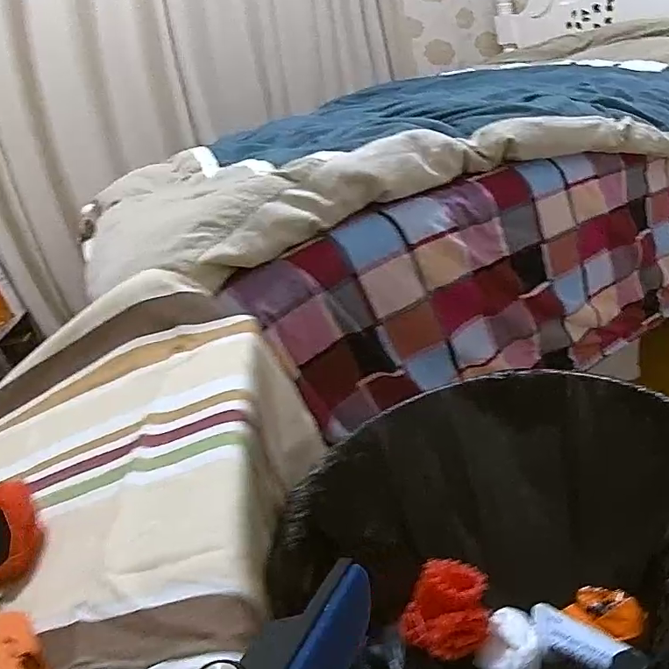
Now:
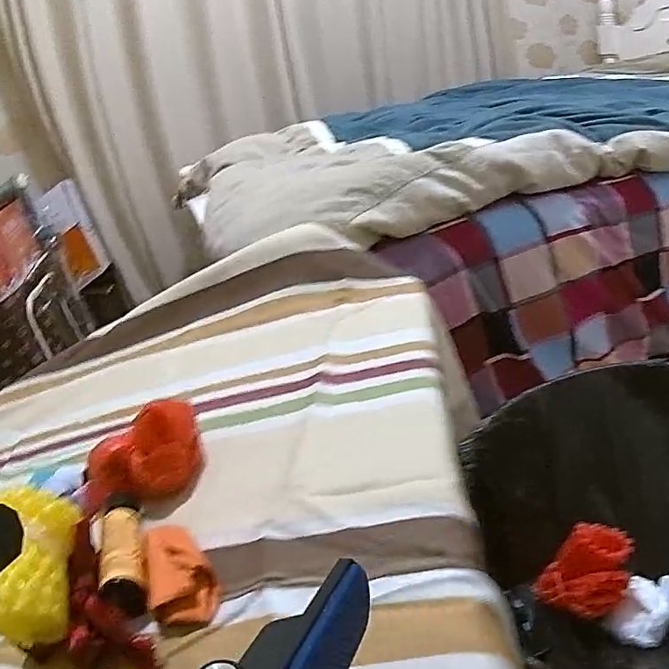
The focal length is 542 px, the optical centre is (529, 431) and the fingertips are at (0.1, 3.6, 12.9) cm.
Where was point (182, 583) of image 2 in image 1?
out of view
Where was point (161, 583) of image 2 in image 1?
out of view
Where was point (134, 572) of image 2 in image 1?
out of view
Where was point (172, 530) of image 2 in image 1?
[13, 616]
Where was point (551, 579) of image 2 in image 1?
[412, 619]
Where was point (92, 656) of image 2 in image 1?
out of view
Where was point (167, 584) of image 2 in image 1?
out of view
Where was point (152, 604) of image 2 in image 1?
out of view
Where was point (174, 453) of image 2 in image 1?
[13, 537]
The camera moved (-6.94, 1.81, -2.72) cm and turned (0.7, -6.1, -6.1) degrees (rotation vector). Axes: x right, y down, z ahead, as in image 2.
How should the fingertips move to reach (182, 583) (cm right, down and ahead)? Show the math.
In image 1: out of view, so can't triangulate
Depth: about 17.4 cm
Right of the camera: about -13.6 cm
Down from the camera: about 6.0 cm
From the fingertips = (right, down, depth) - fingertips = (-13.6, 6.0, 17.4) - (0.1, 3.6, 12.9) = (-13.7, 2.4, 4.5) cm
Between the fingers? no
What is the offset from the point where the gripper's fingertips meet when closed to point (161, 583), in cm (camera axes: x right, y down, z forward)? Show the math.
In image 1: out of view, so can't triangulate
Depth: about 17.4 cm
Right of the camera: about -14.7 cm
Down from the camera: about 6.1 cm
From the fingertips = (right, down, depth) - fingertips = (-14.7, 6.1, 17.4) - (0.1, 3.6, 12.9) = (-14.8, 2.5, 4.5) cm
Between the fingers? no
